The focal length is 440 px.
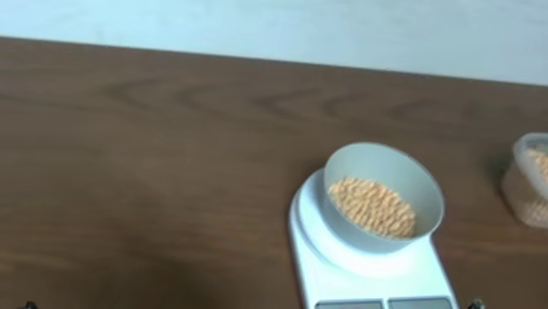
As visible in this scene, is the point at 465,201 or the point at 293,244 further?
the point at 465,201

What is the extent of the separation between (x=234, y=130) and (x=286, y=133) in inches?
2.68

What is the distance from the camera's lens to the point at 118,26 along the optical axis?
59.9 centimetres

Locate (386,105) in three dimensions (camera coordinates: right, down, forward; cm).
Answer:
(16.8, -7.3, 66.1)

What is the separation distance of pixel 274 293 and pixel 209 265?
6.8 centimetres

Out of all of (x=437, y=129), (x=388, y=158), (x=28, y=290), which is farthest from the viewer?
(x=437, y=129)

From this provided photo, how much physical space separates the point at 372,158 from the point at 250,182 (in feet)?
0.449

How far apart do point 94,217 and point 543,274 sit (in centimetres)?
50.1

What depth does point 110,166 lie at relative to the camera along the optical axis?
0.466m

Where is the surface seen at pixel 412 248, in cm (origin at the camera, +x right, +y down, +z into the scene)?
(13.8, 9.4, 43.5)

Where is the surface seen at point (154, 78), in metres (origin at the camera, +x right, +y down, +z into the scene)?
(-0.160, -0.101, 0.583)

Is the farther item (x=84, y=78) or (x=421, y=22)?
(x=421, y=22)

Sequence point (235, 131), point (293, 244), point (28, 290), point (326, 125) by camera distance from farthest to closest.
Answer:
1. point (326, 125)
2. point (235, 131)
3. point (293, 244)
4. point (28, 290)

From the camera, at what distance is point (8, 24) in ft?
1.880

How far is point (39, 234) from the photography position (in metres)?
0.393

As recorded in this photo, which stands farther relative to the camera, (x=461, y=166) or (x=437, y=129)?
(x=437, y=129)

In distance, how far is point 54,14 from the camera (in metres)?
0.573

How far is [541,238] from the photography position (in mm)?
540

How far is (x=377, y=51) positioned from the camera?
0.700 meters

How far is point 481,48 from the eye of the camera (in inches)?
28.70

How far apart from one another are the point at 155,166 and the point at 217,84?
0.171 m

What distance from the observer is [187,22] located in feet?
2.011

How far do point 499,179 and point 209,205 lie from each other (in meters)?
0.402
